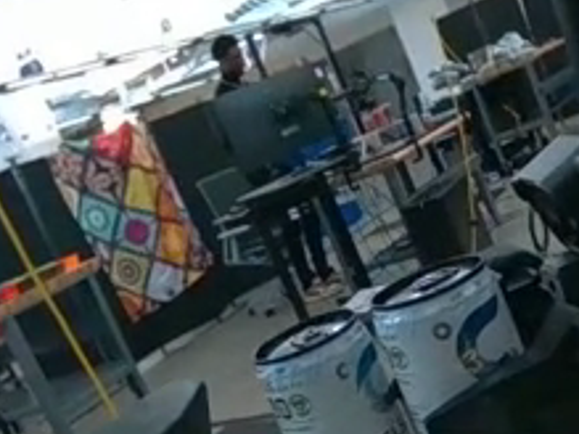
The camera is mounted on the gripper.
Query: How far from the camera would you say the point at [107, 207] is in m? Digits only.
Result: 5.66
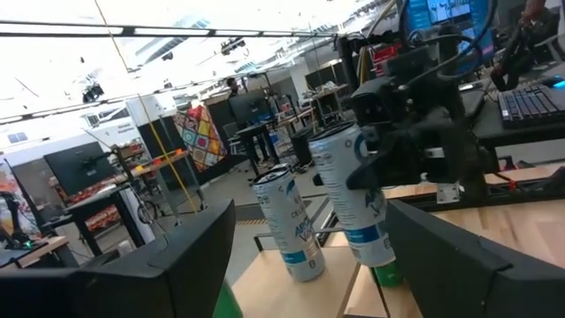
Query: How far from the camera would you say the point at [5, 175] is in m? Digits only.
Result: 3.33
